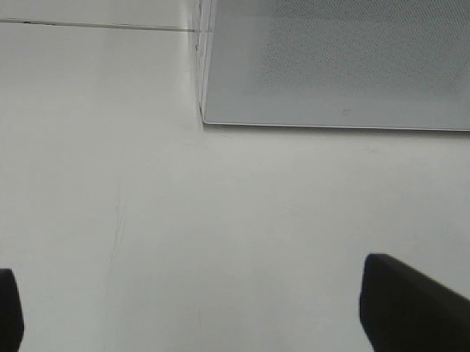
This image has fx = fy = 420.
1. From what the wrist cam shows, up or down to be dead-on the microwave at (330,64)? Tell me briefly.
Up, as the camera sees it.
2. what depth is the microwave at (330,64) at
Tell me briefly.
About 460 mm.
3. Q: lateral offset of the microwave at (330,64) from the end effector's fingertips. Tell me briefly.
Approximately 154 mm right.
